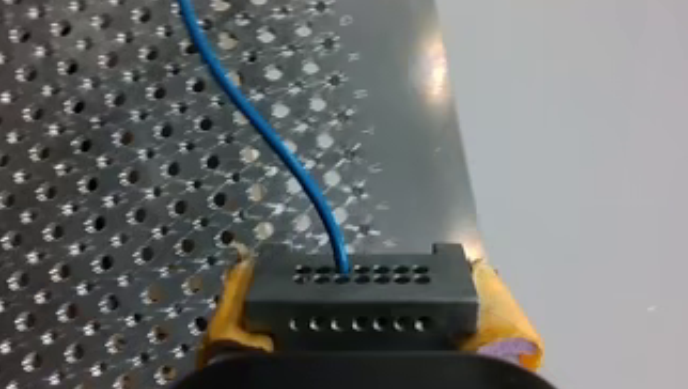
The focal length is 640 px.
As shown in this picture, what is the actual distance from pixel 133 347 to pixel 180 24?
0.16 metres

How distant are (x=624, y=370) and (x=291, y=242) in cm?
19.2

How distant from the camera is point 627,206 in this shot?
352 millimetres

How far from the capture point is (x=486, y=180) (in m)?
0.34

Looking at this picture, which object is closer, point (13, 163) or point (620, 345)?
point (13, 163)

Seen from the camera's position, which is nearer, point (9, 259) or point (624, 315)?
point (9, 259)

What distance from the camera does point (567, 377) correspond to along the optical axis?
13.53 inches

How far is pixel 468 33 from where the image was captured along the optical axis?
34.9cm

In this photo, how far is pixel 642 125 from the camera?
1.164 ft

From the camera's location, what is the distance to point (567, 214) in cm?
34.8

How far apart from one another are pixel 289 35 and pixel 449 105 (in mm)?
92

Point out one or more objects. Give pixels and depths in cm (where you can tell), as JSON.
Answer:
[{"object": "perforated worktop", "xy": [22, 137], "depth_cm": 32.4}, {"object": "blue cable", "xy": [253, 118]}]

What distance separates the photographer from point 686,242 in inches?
13.88

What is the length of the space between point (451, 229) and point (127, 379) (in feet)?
0.59

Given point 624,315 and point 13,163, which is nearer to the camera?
point 13,163

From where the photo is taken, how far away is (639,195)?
35.3 centimetres

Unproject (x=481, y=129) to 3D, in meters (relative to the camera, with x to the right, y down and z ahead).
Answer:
(0.074, -0.035, 0.346)

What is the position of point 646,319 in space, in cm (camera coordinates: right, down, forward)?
(16.4, 6.8, 34.8)
